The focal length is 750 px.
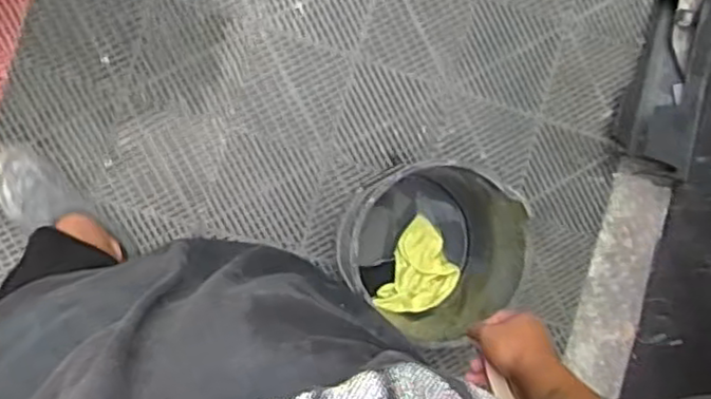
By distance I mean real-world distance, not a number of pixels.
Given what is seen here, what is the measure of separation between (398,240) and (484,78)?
0.381m

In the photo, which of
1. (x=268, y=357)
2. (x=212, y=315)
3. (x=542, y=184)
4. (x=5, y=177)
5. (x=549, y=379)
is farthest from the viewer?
(x=542, y=184)

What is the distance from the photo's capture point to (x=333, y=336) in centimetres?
43.6

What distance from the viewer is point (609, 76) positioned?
62.86 inches

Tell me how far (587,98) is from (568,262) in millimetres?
350

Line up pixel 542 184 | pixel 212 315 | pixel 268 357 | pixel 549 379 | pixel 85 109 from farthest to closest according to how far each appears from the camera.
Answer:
pixel 542 184, pixel 85 109, pixel 549 379, pixel 212 315, pixel 268 357

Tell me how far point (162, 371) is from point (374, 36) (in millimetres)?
1188

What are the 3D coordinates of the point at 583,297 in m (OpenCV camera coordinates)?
(0.501, 0.215, 1.635)

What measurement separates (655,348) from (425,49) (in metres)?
0.789

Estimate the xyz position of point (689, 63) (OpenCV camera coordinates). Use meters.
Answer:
(0.707, -0.287, 1.596)

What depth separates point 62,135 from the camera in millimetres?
1370

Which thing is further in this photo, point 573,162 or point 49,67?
point 573,162

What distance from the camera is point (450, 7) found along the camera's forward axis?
1.519 m

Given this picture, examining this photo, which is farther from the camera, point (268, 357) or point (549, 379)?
point (549, 379)

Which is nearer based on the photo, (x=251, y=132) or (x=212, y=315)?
(x=212, y=315)

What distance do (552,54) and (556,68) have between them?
3.0cm

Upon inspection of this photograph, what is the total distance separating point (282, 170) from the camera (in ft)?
4.774

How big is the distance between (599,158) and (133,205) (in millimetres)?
956

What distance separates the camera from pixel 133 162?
139.0 centimetres

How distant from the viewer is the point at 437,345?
1.162 metres

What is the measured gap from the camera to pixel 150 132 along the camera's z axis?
1.397 m

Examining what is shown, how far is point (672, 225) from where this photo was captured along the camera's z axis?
5.269 ft

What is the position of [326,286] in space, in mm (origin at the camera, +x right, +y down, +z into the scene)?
(-26, 78, 667)
